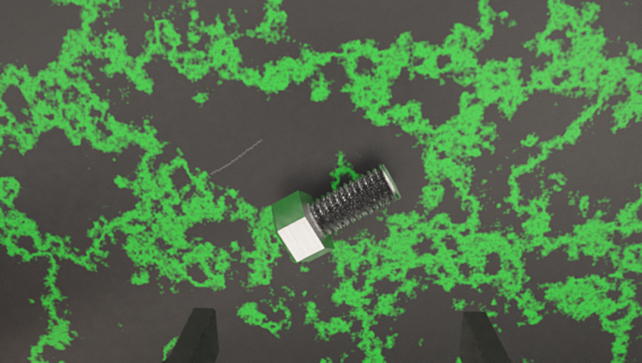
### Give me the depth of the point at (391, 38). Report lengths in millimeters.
Around 222 mm.

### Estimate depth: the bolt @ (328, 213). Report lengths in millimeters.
Looks like 224 mm.

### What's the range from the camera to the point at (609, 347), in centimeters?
Around 26.5 cm.

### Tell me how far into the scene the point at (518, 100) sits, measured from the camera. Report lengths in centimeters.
22.7 cm, roughly.

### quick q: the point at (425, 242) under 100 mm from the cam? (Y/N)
N

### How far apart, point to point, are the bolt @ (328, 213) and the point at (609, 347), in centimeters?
About 18.1 cm.

